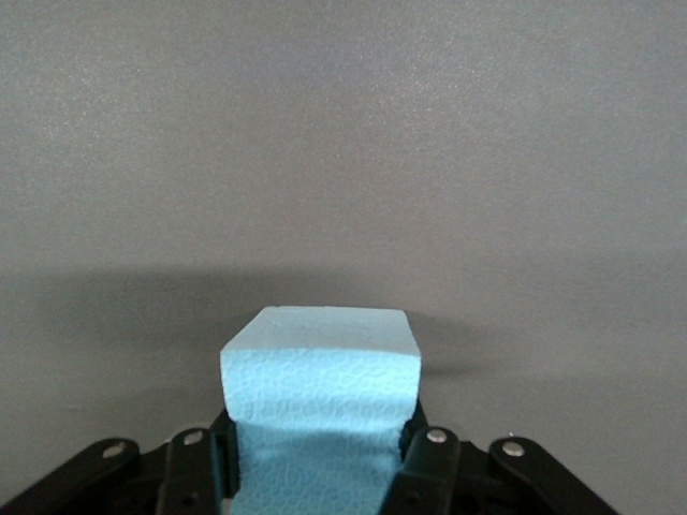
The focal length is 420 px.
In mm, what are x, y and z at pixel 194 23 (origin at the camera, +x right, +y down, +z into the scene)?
(-59, -92, 160)

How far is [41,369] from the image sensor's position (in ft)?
0.584

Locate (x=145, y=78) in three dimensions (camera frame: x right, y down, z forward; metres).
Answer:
(-0.079, -0.071, 0.162)

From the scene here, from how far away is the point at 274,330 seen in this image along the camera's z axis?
145 mm

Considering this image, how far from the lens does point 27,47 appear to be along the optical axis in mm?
159

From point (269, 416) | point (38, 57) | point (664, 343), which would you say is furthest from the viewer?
point (664, 343)

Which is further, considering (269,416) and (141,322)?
(141,322)

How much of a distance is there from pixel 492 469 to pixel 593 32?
16.9cm

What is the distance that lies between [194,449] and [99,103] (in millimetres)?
137

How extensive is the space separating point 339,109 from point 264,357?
10.1 centimetres

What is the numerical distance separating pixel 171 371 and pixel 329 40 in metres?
0.153

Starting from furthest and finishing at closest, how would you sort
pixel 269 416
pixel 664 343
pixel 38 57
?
pixel 664 343 > pixel 38 57 > pixel 269 416

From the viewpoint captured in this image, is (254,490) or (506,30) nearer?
(254,490)

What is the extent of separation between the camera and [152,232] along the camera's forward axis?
17.1 centimetres

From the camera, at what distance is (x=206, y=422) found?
0.185 meters

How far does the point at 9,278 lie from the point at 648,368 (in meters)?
0.283

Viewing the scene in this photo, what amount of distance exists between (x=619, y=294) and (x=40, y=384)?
0.845ft

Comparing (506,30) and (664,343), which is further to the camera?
(664,343)

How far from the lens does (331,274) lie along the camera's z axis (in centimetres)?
17.6

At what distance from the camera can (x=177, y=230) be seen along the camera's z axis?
171 millimetres

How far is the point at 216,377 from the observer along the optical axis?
0.596ft

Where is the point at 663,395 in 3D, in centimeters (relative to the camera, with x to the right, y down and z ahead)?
(14.7, 6.3, 19.1)

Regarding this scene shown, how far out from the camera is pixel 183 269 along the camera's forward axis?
174 millimetres
